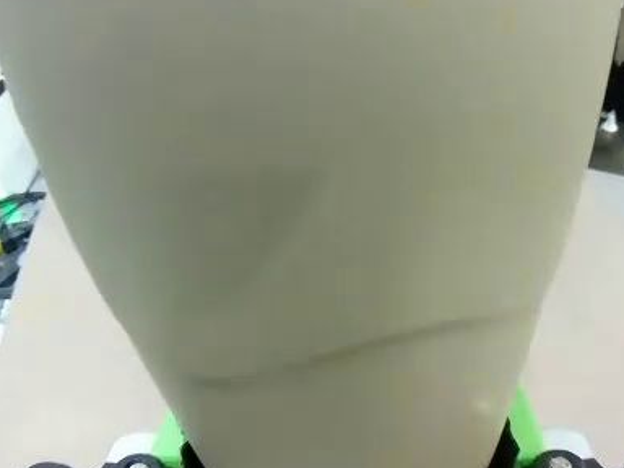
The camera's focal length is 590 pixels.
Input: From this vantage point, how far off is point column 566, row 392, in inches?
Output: 15.8 in.
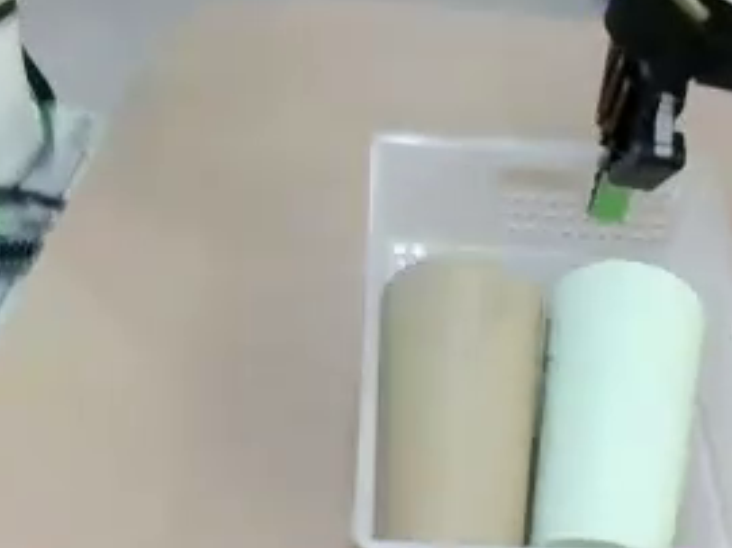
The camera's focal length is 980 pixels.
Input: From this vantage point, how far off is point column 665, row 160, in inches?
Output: 19.9 in.
